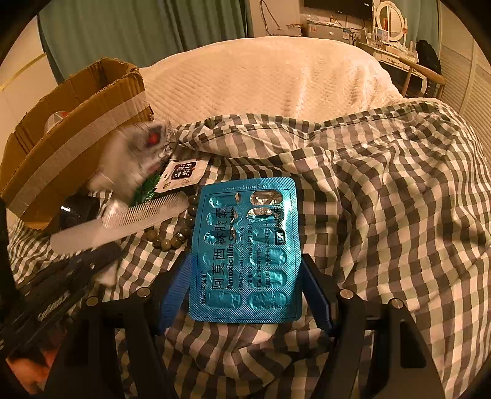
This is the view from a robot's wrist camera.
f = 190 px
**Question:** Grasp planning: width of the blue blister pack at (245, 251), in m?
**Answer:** about 0.068 meters

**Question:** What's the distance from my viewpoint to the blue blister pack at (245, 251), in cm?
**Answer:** about 10.9 centimeters

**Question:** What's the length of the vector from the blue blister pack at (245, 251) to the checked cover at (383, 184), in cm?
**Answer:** about 12.1 centimeters

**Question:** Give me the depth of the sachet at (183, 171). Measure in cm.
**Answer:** about 20.8 centimeters

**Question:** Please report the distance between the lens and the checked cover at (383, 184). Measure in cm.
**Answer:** about 12.2 centimeters

